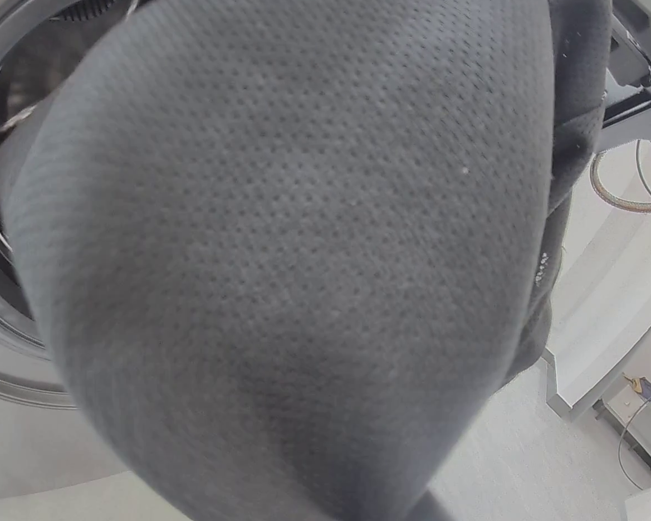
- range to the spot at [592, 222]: 1.6 m.
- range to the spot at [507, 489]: 0.6 m.
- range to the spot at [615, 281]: 1.6 m.
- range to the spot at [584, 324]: 1.7 m.
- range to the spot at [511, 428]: 0.9 m.
